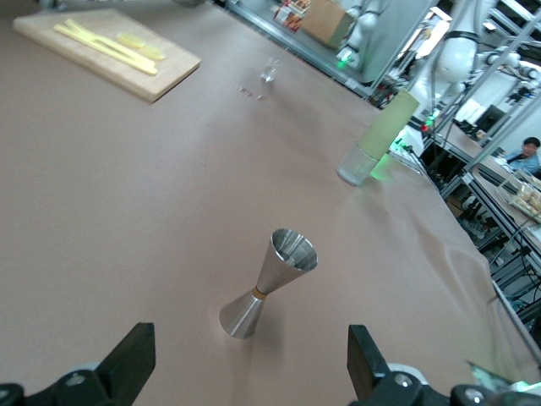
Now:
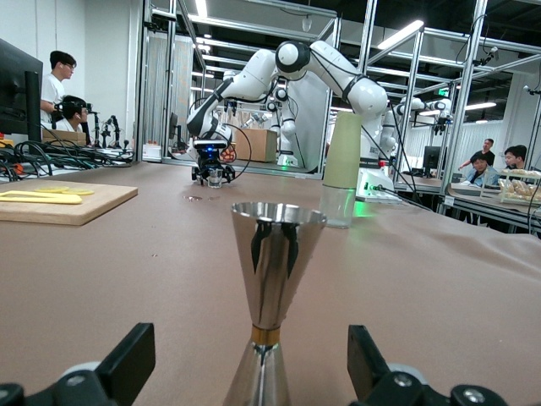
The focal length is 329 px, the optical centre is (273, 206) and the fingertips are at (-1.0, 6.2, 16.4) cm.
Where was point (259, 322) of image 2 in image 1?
[262, 286]
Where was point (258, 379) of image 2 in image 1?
[246, 309]
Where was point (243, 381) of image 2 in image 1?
[238, 306]
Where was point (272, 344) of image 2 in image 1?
[261, 299]
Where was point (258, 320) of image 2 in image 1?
[260, 282]
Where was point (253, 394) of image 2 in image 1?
[240, 315]
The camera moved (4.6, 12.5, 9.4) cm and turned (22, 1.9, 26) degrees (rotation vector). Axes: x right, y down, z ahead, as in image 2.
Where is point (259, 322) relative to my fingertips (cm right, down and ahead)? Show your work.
Same point in image 1: (262, 286)
Lens distortion: small
With the camera's turn undone = (262, 286) rotated by (-22, -1.9, -26) degrees = (324, 436)
Shift in y = 436 - 322 = 114 px
Pixels from centre = 436 - 206 = 230 px
Depth = (focal length × move down - pixels from centre × move ahead) / shift = (329 × 12.5 - 230 × 9.4) / 114 = (4112.5 - 2162) / 114 = 1950.5 / 114 = 17.1 cm
Right of the camera = (x - centre x) × depth / focal length = (259 - 273) × 17.1 / 329 = -0.7 cm
Down from the camera = (y - centre y) × depth / focal length = (322 - 206) × 17.1 / 329 = 6.0 cm
From the fingertips = (right, down, depth) - fingertips = (-0.7, 6.0, 17.1) - (-1.0, 6.2, 16.4) = (0.3, -0.2, 0.7) cm
Would closing now pinch that exact spot? maybe
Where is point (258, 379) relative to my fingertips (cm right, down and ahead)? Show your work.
Same point in image 1: (246, 309)
Lens distortion: small
With the camera's turn undone = (246, 309) rotated by (-22, -1.9, -26) degrees = (320, 476)
Shift in y = 476 - 379 = 97 px
Pixels from centre = 476 - 206 = 270 px
Depth = (focal length × move down - pixels from centre × move ahead) / shift = (329 × 12.5 - 270 × 9.4) / 97 = (4112.5 - 2538) / 97 = 1574.5 / 97 = 16.2 cm
Right of the camera = (x - centre x) × depth / focal length = (258 - 273) × 16.2 / 329 = -0.7 cm
Down from the camera = (y - centre y) × depth / focal length = (379 - 206) × 16.2 / 329 = 8.5 cm
From the fingertips = (right, down, depth) - fingertips = (-0.7, 8.5, 16.2) - (-1.0, 6.2, 16.4) = (0.3, 2.3, -0.2) cm
Would closing now pinch that exact spot? no
